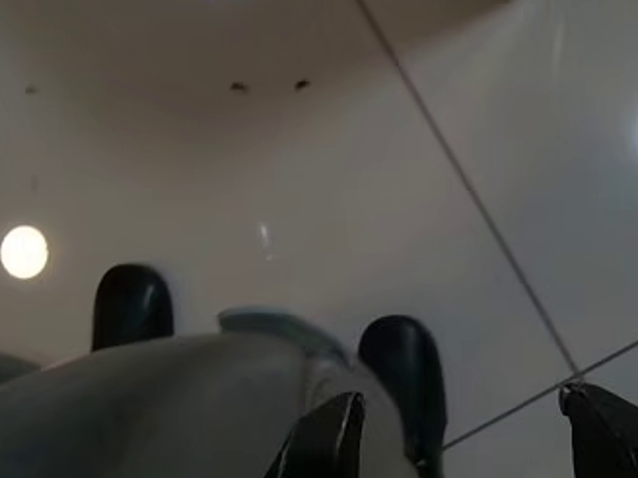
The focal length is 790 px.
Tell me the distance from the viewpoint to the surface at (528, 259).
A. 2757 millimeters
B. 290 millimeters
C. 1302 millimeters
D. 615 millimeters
D
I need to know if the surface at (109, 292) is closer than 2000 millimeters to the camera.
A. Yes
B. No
A
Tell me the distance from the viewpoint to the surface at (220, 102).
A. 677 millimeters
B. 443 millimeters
A
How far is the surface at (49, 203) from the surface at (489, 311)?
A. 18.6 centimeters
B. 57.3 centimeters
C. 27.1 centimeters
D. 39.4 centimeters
D
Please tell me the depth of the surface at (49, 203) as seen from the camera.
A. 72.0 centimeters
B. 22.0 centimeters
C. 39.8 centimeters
A
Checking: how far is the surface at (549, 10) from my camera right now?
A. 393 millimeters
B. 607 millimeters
B
